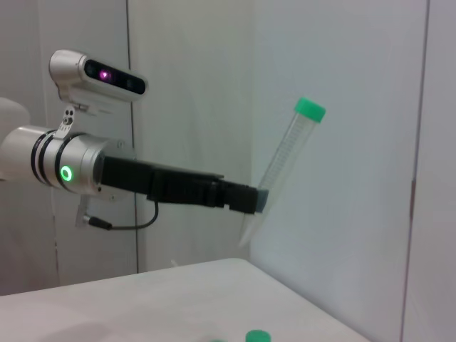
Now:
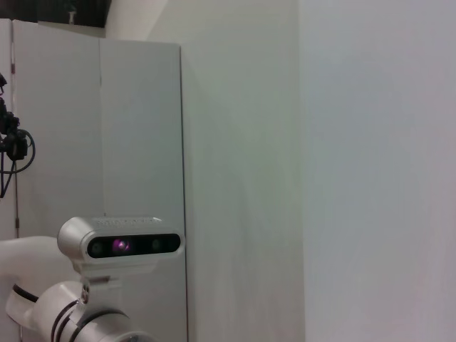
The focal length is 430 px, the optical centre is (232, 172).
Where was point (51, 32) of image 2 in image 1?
out of view
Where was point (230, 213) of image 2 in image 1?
[179, 127]
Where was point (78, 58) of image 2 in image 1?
out of view
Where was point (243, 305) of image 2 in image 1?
[192, 213]
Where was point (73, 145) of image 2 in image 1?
[9, 53]
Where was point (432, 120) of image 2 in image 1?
[377, 20]
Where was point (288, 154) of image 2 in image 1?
[238, 65]
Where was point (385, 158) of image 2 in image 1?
[332, 60]
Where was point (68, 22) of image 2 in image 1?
out of view
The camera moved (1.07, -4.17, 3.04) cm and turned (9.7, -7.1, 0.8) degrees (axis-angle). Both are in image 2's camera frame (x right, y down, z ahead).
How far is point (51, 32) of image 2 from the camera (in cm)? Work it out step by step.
In image 1: out of view, so can't triangulate
Depth by eye ≈ 181.8 cm
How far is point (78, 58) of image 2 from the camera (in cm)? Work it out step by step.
In image 1: out of view, so can't triangulate
Depth by eye ≈ 185.9 cm
